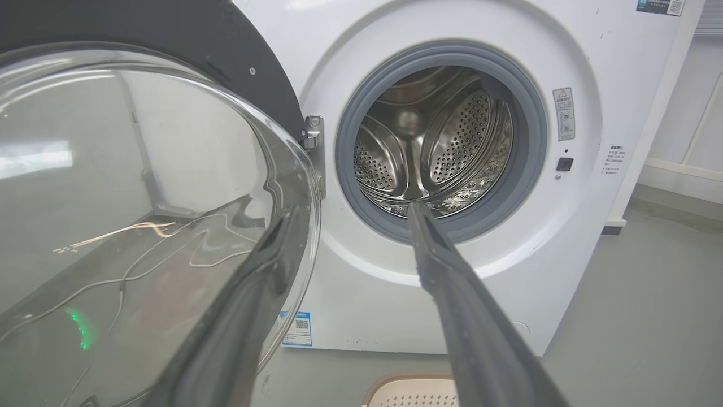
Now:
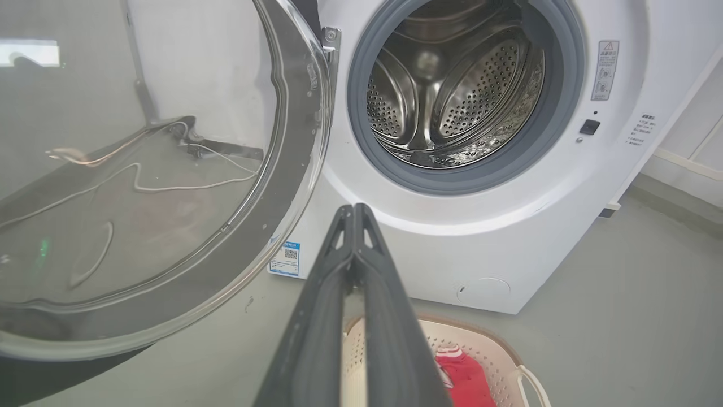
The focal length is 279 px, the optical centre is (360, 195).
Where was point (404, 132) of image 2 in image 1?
[397, 184]
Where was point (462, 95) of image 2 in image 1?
[446, 142]
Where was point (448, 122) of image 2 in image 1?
[437, 169]
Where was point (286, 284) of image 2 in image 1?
[301, 356]
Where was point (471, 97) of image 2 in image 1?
[454, 144]
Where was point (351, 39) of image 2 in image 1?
[333, 120]
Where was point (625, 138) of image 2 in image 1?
[600, 169]
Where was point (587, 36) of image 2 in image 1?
[540, 88]
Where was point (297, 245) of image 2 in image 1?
[307, 314]
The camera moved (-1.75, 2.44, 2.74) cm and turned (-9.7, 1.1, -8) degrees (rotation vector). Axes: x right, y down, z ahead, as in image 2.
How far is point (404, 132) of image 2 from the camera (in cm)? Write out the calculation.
In image 1: (397, 184)
Lens distortion: small
Without the rotation = (397, 184) rotated by (9.7, -1.1, 8) degrees = (397, 141)
Shift in y = 141 - 132 = 9 px, too small to triangulate
Estimated depth: about 83.6 cm
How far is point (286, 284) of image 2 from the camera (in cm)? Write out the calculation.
In image 1: (301, 356)
Lens distortion: small
Without the rotation = (301, 356) rotated by (9.7, -1.1, 8) degrees = (283, 290)
Shift in y = 290 - 284 = 6 px, too small to triangulate
Estimated depth: about 67.5 cm
